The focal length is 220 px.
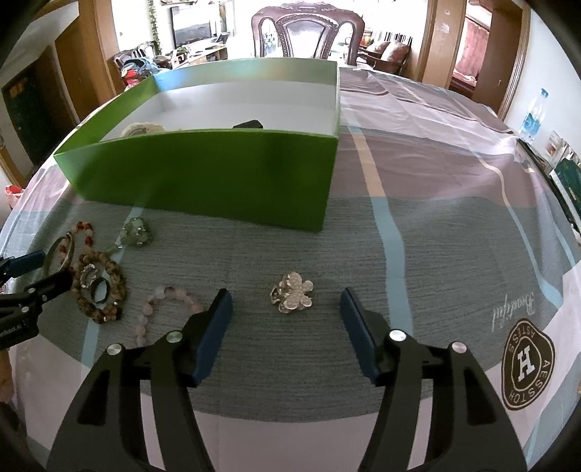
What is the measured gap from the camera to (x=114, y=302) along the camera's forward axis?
0.114 m

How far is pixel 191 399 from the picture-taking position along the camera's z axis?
9.0 cm

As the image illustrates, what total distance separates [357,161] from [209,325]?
0.188m

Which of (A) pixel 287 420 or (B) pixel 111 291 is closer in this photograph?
(A) pixel 287 420

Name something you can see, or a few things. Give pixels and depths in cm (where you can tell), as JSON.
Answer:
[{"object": "water bottle", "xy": [532, 116]}, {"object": "pearly butterfly brooch", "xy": [292, 292], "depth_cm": 12.2}, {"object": "wooden chair", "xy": [309, 32]}]

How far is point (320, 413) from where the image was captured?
88mm

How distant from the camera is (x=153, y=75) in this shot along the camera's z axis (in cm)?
22.8

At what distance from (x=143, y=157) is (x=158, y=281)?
0.082m

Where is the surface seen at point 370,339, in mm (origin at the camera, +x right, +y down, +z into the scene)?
(31, 39, 74)

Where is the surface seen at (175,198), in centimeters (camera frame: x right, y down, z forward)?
(-8.1, -2.9, 14.7)

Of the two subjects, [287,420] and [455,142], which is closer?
[287,420]

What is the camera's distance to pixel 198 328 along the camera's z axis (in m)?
0.079

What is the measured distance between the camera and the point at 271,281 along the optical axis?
0.132 meters

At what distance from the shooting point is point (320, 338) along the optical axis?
0.369 ft

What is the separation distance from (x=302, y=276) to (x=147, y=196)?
0.134 m

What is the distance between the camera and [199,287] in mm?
129

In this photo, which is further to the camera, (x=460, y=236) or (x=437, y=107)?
(x=437, y=107)

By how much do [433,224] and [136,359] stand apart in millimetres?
209
